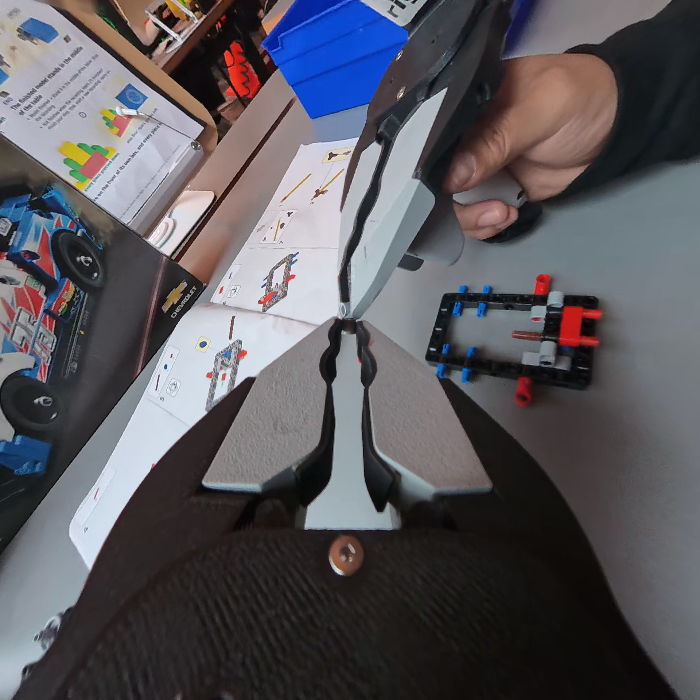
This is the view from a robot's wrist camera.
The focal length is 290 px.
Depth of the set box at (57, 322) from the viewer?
Close to 11.2 inches.

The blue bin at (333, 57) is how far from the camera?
It's roughly 14.4 inches from the lens.

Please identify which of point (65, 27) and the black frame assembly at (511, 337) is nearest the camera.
Looks like the black frame assembly at (511, 337).

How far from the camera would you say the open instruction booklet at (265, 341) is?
The depth is 10.8 inches.

